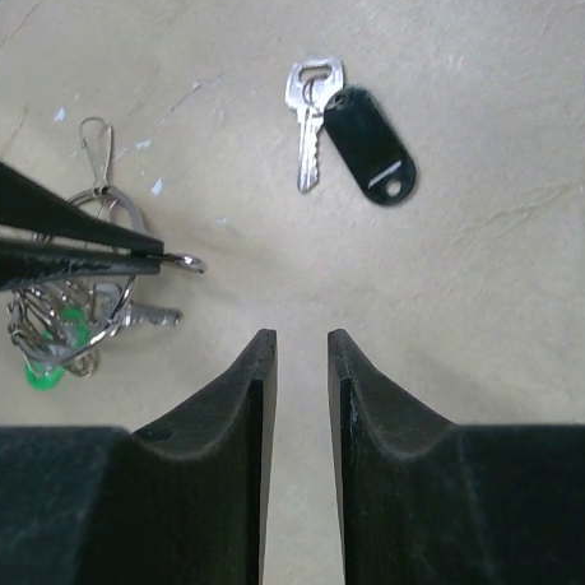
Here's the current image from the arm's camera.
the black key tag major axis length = 5 cm
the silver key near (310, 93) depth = 20 cm
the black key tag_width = 2 cm
